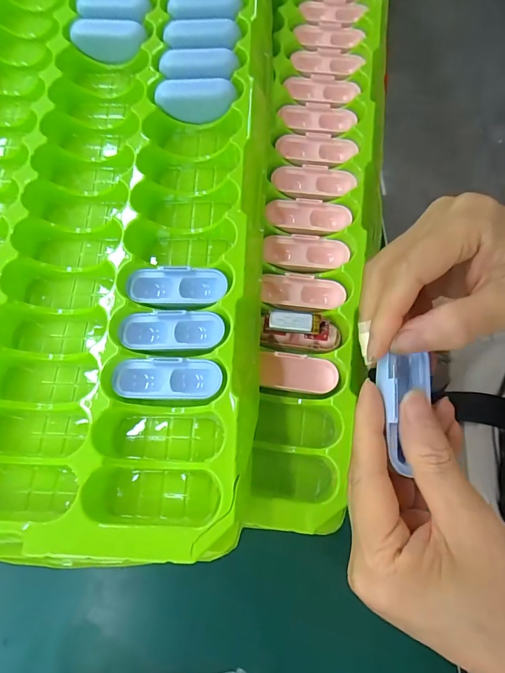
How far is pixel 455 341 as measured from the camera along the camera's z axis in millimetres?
171

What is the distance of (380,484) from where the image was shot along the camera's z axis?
0.537 ft

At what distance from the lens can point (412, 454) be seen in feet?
0.55

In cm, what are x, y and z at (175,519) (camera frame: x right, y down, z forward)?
(-4.3, 10.1, 21.6)

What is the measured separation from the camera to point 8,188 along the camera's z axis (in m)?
0.27

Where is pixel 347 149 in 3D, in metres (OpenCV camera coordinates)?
(0.076, -0.150, 0.313)

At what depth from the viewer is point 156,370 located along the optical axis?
9.23 inches

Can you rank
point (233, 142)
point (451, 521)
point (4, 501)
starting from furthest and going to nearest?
point (233, 142)
point (4, 501)
point (451, 521)

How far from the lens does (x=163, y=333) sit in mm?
244

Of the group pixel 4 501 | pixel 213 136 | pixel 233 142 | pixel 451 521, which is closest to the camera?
pixel 451 521

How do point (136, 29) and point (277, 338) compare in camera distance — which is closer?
point (277, 338)

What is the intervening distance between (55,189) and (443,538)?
0.31 meters

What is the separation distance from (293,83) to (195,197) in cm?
14.8

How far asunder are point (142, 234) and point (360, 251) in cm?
15.1

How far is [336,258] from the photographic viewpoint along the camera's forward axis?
28.7 cm

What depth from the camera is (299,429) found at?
0.848ft

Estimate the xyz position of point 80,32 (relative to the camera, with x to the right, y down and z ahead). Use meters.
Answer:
(-0.134, -0.237, 0.303)

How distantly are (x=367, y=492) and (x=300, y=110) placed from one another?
301 mm

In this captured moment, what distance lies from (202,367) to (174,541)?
0.09 metres

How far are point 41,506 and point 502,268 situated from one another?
0.27 meters

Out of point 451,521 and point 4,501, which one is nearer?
point 451,521

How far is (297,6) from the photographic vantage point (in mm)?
350

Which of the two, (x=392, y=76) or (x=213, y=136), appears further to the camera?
(x=392, y=76)
